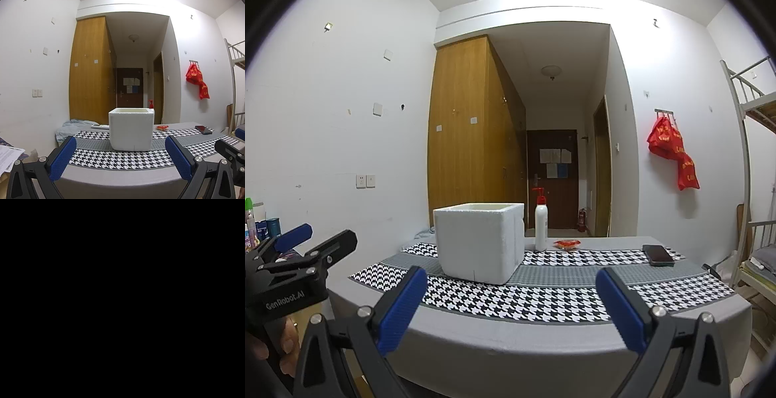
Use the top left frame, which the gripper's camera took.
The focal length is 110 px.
**Question:** For this photo, is the remote at <99, 126> or the spot at <131, 103> closer to the camera?
**Answer:** The remote at <99, 126>

**Question:** For this photo, is the spot at <138, 185> or the small red packet at <161, 127> closer to the camera?
**Answer:** The spot at <138, 185>

**Question:** For this photo, is the spot at <93, 99> or the white foam box at <131, 129> closer to the camera?
**Answer:** The white foam box at <131, 129>

**Question:** For this photo, is the grey table at <119, 174> or the spot at <99, 78> closer to the camera?
**Answer:** The grey table at <119, 174>

**Question:** For this photo, is the spot at <37, 56> or the spot at <86, 84> closer to the camera?
**Answer:** The spot at <37, 56>

